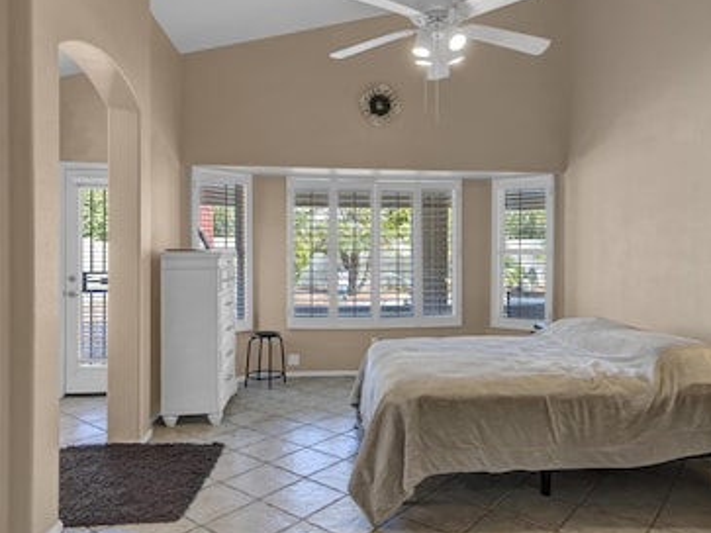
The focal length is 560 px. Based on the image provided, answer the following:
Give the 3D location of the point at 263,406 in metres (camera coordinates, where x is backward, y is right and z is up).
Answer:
(-4.91, -0.78, -1.22)

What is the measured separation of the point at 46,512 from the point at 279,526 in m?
1.05

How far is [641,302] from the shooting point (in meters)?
4.18

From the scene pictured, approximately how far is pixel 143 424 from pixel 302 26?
3634 mm

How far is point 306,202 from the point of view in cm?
598

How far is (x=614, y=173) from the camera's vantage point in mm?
4568

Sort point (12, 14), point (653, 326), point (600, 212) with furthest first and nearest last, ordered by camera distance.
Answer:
point (600, 212) → point (653, 326) → point (12, 14)

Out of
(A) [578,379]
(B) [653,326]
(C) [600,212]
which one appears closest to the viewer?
(A) [578,379]

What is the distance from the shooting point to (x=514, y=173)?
5.51 m

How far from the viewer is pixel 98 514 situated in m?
2.91

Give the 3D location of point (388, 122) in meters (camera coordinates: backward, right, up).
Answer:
(-5.32, 0.34, 1.38)

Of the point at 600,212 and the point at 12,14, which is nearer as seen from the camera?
the point at 12,14

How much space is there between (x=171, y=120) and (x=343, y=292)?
2416 mm

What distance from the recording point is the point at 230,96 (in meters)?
5.19

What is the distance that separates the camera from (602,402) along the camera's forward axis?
281cm

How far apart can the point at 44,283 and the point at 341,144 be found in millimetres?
3250

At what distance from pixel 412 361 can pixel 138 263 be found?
2.03 metres

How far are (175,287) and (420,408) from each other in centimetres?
243

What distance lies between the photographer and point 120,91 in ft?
12.3

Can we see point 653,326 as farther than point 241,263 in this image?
No

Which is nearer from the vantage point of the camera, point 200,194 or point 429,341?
point 429,341

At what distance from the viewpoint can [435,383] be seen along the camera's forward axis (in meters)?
2.89

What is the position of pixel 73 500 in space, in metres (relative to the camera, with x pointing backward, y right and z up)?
(-3.07, -1.49, -1.24)
